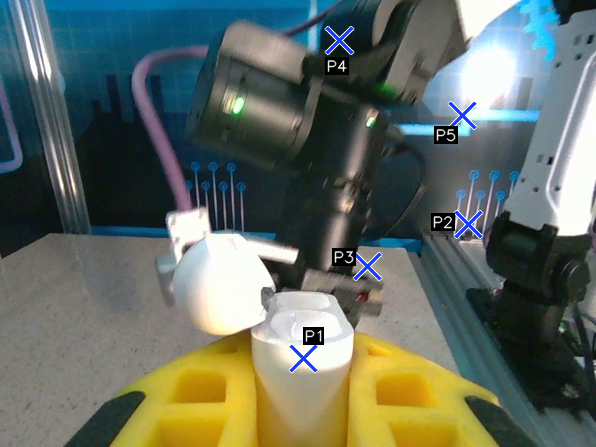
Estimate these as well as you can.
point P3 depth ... 24 inches
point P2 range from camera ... 28 inches
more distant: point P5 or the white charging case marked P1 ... Point P5
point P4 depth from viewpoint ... 9 inches
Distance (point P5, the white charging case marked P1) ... 27 inches
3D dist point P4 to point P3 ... 17 inches
